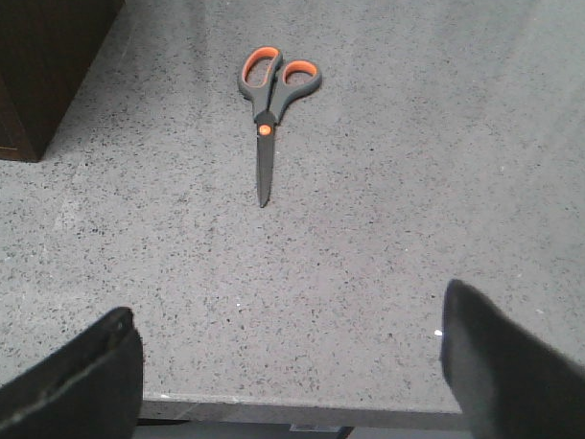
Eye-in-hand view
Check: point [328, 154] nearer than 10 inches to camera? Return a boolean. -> False
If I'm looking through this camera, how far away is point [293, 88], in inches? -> 17.2 inches
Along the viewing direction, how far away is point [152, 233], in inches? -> 13.1 inches
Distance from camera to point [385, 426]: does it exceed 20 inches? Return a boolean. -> False
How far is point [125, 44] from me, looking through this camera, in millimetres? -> 463 millimetres
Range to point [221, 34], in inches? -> 19.4 inches
